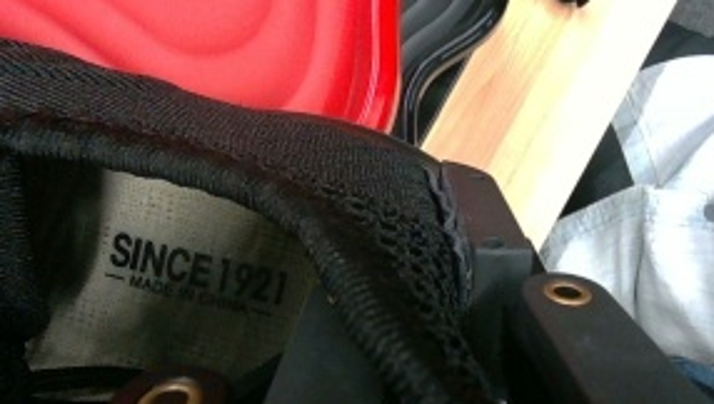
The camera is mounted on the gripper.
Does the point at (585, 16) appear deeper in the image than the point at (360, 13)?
Yes
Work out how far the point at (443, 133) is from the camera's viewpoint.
0.538 m
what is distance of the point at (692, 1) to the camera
1.081 m
